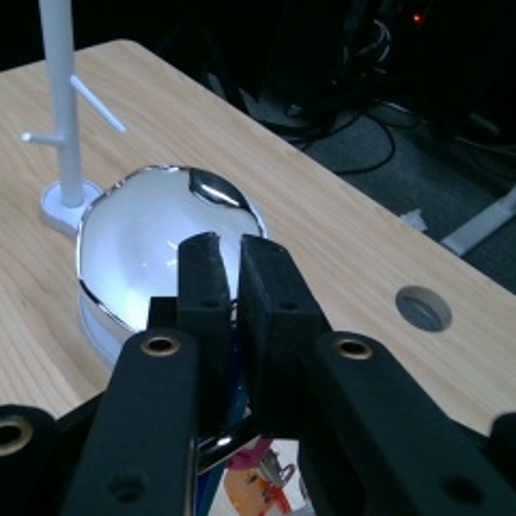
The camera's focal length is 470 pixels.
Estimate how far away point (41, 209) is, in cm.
42.4
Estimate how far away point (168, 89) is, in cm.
60.2
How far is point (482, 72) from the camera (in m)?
1.327
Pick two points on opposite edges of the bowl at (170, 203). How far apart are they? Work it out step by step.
Real span ≈ 12.2 cm
Edges: (80, 292), (245, 200)
Span in the image = sqrt((245 - 80)^2 + (292 - 200)^2) = 189 px
